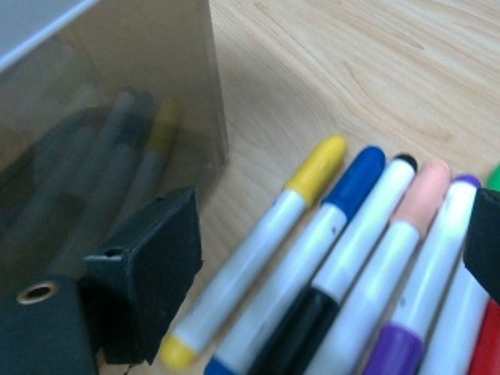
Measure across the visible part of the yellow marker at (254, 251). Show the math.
True size ≈ 1.3 cm
Endpoints: (243, 243), (266, 260)
Apparent size = √((266 - 243)² + (260 - 243)²) = 29 px
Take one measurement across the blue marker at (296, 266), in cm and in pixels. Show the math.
True size ≈ 1.3 cm
Endpoints: (285, 259), (310, 276)
Apparent size = √((310 - 285)² + (276 - 259)²) = 30 px
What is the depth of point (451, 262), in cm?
15.0
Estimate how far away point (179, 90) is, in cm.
14.1
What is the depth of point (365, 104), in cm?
22.8
